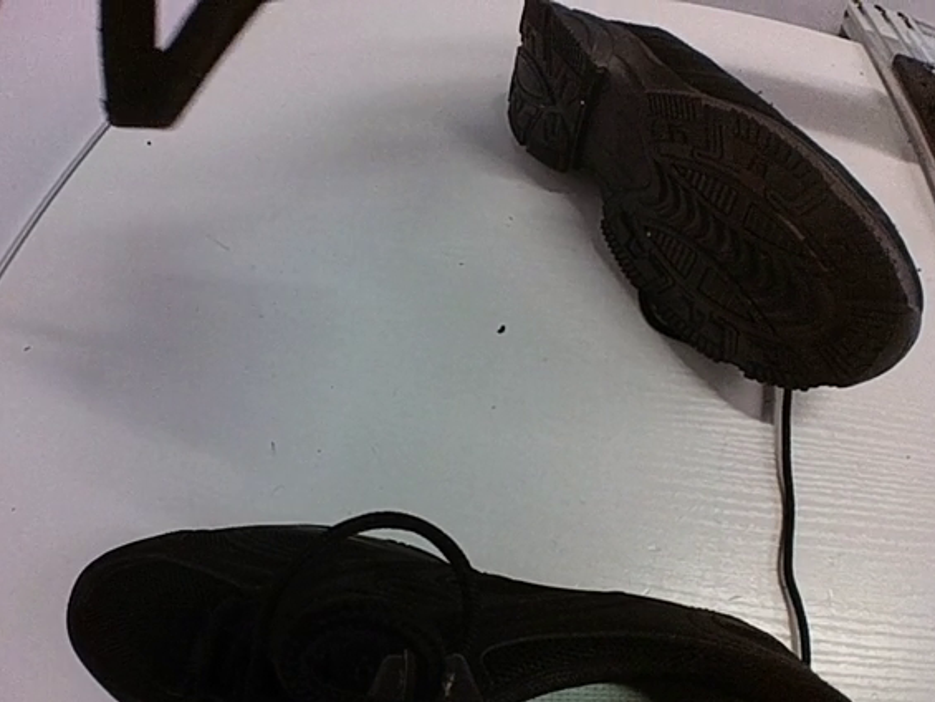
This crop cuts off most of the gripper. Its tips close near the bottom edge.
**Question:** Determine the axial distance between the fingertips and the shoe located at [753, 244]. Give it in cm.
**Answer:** 12.9

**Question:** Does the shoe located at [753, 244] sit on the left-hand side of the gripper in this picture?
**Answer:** No.

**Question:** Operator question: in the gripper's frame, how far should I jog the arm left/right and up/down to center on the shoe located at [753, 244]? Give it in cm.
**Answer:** 12.2 to the right, then 5.6 up

